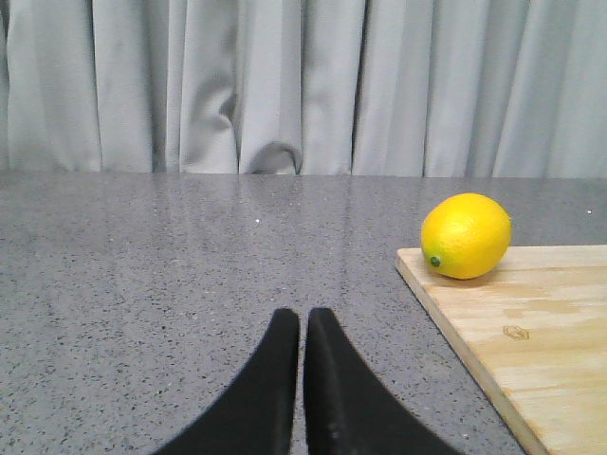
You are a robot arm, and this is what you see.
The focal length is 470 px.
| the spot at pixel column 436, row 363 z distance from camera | 31.8 cm. |
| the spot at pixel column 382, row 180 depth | 73.9 cm. |
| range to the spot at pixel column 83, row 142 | 69.9 cm. |
